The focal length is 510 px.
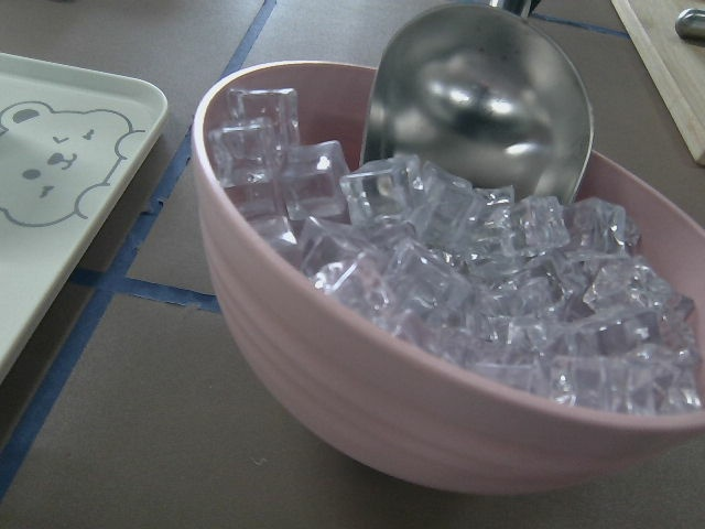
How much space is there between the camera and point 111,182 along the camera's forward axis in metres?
0.296

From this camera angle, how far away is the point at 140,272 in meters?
0.262

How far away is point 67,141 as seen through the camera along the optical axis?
1.022ft

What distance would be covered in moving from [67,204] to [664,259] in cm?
29.4

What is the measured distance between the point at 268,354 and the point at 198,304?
12.6 cm

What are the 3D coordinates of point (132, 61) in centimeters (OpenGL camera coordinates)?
(-16.0, 15.0, -37.1)

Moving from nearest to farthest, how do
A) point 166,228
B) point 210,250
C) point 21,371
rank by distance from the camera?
point 210,250 < point 21,371 < point 166,228

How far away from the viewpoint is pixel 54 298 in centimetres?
23.8

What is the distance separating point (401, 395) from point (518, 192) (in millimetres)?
139

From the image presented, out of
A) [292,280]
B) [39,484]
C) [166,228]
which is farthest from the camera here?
[166,228]

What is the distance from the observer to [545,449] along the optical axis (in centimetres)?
11.5

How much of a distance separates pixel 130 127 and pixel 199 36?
0.121 metres

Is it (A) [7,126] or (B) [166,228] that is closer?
(B) [166,228]

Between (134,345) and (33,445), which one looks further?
(134,345)

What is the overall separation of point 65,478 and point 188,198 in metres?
0.157

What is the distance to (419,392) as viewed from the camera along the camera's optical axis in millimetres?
112

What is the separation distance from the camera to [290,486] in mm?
208

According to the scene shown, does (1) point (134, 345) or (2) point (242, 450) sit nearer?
(2) point (242, 450)

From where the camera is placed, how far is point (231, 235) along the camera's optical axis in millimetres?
126

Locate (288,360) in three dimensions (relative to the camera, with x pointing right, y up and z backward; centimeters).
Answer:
(-1.7, -2.4, -13.3)

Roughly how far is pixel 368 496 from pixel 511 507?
6.0cm

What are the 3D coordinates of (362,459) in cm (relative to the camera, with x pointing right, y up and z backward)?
(0.3, -5.4, -14.6)

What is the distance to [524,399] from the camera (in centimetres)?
10.6
